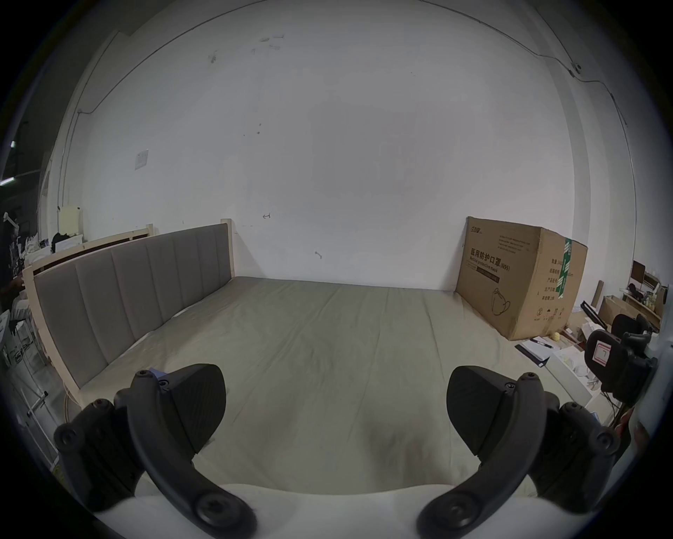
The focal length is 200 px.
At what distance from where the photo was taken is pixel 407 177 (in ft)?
3.373

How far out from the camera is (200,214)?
1152mm

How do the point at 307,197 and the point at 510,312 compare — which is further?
the point at 307,197

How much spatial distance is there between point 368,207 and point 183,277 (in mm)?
1030

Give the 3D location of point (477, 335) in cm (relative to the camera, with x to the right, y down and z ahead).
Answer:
(58.7, 27.4, 67.3)

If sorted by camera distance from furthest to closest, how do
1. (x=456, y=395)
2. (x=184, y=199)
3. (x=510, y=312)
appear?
(x=184, y=199) → (x=510, y=312) → (x=456, y=395)

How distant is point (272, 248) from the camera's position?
119.9 centimetres

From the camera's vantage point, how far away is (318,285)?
1164 millimetres

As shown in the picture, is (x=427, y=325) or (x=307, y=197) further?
(x=307, y=197)

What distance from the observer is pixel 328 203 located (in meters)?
1.103

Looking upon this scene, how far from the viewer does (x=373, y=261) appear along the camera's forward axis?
1.181 meters

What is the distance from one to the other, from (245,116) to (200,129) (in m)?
0.386

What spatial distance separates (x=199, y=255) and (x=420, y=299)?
1.203 metres

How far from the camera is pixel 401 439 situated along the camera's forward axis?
1.002 feet

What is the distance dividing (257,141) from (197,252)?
758 millimetres

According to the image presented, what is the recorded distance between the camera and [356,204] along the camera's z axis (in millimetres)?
1096

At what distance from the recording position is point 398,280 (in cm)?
120.1

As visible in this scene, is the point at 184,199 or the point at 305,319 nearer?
the point at 305,319

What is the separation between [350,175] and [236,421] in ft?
3.856

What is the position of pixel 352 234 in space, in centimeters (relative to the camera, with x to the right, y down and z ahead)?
(9.2, -21.1, 114.4)

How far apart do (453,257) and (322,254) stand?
32.97 inches

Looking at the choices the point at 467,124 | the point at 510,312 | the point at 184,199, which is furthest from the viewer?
the point at 184,199

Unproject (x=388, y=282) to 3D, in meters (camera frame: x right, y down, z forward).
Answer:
(0.318, 0.075, 1.209)
